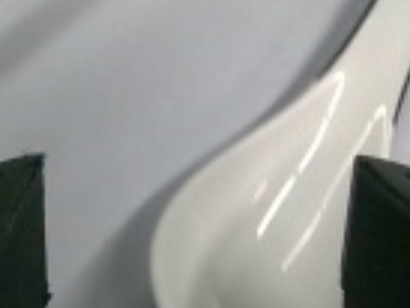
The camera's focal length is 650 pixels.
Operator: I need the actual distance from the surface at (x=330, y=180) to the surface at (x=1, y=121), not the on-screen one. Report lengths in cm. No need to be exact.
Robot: Approximately 7 centimeters.
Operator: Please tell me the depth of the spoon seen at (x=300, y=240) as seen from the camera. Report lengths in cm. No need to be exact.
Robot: Approximately 13 centimeters.
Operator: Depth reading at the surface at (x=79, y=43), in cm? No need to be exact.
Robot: Approximately 15 centimeters.
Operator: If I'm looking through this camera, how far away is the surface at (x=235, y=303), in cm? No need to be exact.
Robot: Approximately 13 centimeters.
